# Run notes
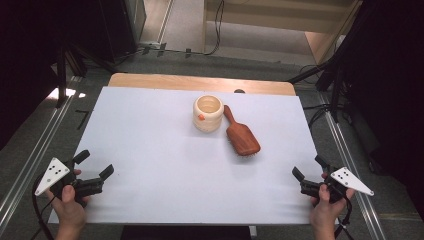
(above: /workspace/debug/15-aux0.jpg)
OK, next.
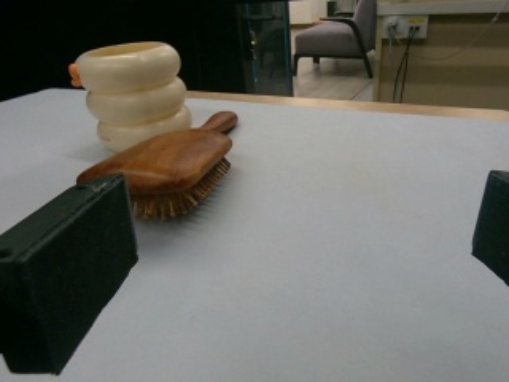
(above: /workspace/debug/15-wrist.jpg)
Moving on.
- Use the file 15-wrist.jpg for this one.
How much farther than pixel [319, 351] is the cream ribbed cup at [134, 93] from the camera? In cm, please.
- 19.9 centimetres
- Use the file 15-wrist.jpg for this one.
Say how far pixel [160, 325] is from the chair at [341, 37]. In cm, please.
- 363.3 centimetres
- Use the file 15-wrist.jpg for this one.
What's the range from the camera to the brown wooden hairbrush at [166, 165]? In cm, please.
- 23.0 centimetres
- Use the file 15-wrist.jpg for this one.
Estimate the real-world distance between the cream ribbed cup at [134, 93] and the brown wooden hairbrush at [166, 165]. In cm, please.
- 16.0 centimetres
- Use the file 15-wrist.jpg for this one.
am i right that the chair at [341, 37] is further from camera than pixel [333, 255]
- yes
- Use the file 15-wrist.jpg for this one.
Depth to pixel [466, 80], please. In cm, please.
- 129.9 centimetres
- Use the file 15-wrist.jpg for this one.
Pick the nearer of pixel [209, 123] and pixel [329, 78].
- pixel [209, 123]
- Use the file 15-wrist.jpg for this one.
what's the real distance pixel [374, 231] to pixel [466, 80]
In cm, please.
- 139.9 centimetres
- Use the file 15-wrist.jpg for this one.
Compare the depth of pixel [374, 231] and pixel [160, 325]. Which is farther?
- pixel [374, 231]
